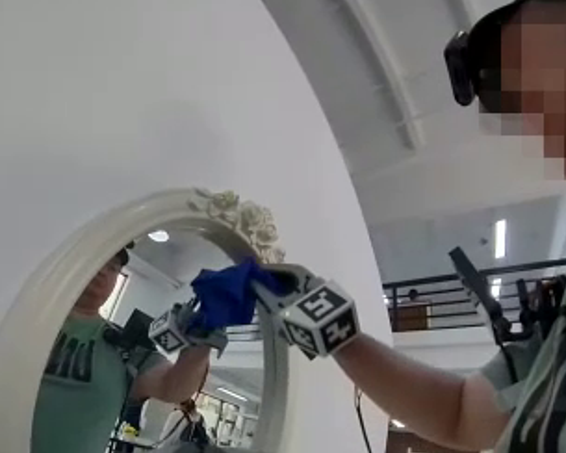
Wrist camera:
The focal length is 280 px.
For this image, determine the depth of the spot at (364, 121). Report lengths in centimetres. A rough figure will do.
The spot at (364, 121) sits about 505 cm away.

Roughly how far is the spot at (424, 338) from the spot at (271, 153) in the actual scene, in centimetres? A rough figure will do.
Close to 416 cm.

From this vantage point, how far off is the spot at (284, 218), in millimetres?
I'd say 757 mm.

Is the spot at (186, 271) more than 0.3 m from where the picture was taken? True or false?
true

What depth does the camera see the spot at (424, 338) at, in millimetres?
The spot at (424, 338) sits about 3923 mm away.

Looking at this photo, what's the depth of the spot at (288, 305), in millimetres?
Around 412 mm.

